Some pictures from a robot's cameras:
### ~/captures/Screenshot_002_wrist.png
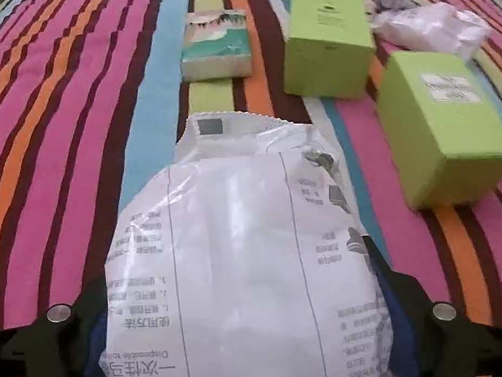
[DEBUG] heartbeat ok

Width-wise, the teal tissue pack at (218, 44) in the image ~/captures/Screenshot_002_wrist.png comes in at 4.7 cm.
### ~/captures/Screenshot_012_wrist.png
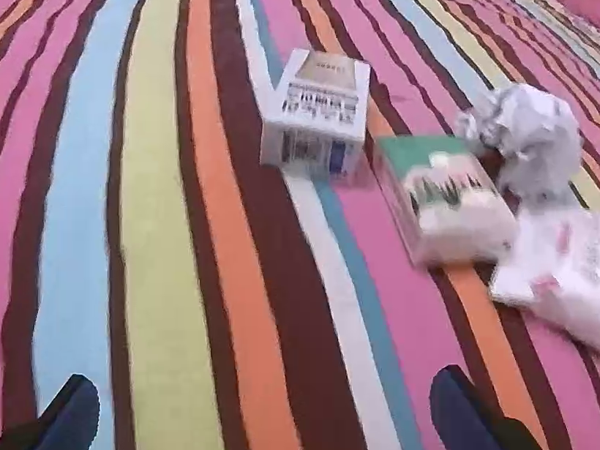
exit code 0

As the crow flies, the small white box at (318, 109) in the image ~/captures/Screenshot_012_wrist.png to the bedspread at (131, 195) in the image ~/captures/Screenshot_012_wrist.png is 9.6 cm.
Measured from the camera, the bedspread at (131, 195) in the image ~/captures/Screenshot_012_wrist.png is 19.9 cm away.
